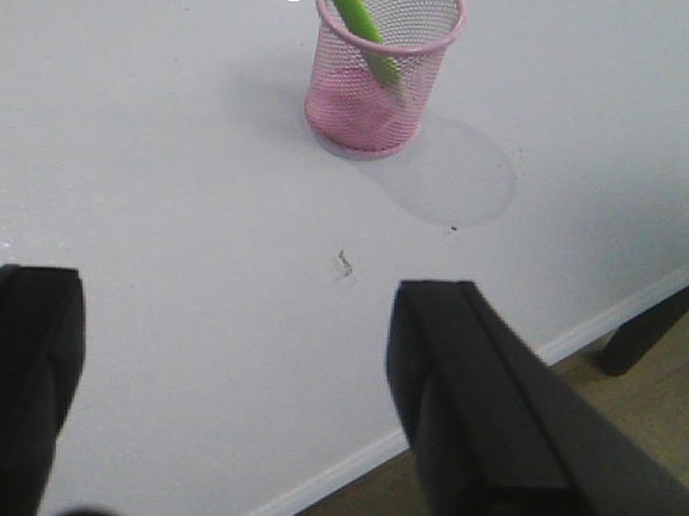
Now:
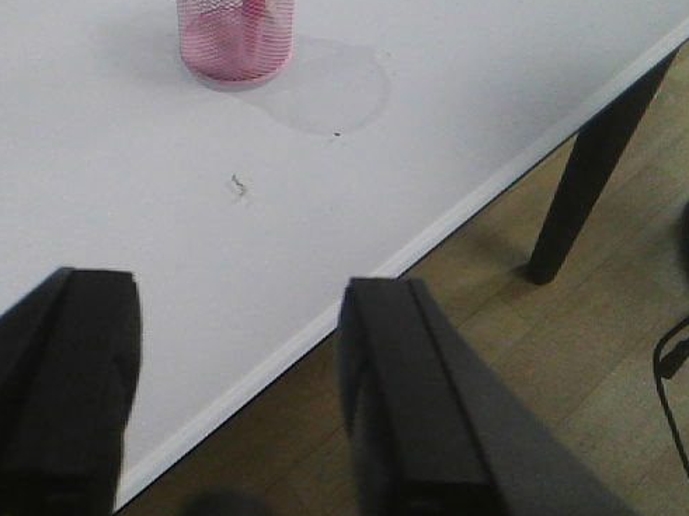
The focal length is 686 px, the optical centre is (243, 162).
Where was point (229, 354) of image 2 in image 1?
[311, 444]
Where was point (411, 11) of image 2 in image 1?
[550, 106]
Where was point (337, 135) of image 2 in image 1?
[453, 229]
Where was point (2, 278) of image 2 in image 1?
[102, 313]
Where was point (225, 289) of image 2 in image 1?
[316, 373]
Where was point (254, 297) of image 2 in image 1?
[344, 389]
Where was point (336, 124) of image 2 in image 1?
[453, 216]
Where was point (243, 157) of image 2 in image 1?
[353, 234]
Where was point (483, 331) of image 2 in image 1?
hidden
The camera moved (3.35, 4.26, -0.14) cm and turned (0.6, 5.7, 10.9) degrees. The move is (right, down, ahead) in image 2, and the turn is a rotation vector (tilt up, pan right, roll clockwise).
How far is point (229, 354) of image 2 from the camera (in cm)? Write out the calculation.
Same point in image 1: (311, 444)
Lens distortion: small
Without the rotation = (311, 444) rotated by (-0.6, -5.7, -10.9) degrees = (296, 438)
Shift in y = 438 − 354 = 84 px
Pixels from centre = 438 − 162 = 276 px
Depth = (focal length × move down − pixels from centre × move ahead) ÷ shift = (686 × 4.26 − 276 × (-0.14)) ÷ 84 = (2922.36 − (-38.64)) ÷ 84 = 2961 ÷ 84 = 35.2 cm
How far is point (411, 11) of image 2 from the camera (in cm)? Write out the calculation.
Same point in image 1: (550, 106)
Lens distortion: small
Without the rotation = (550, 106) rotated by (-0.6, -5.7, -10.9) degrees = (457, 67)
Shift in y = 67 − 11 = 56 px
Pixels from centre = 67 − 162 = -95 px
Depth = (focal length × move down − pixels from centre × move ahead) ÷ shift = (686 × 4.26 − (-95) × (-0.14)) ÷ 56 = (2922.36 − 13.3) ÷ 56 = 2909.06 ÷ 56 = 51.9 cm
